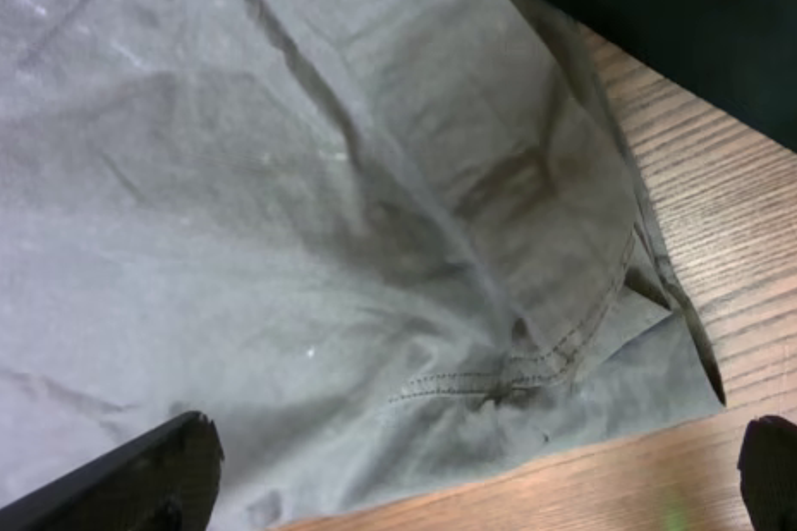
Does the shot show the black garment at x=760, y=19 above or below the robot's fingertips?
above
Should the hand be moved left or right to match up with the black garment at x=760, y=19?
right
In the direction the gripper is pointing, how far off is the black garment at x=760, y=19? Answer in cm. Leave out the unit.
10.8
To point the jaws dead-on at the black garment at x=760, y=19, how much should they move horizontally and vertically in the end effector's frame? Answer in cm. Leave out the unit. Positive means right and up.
[8.4, 6.2]
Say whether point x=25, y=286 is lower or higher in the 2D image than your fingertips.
higher
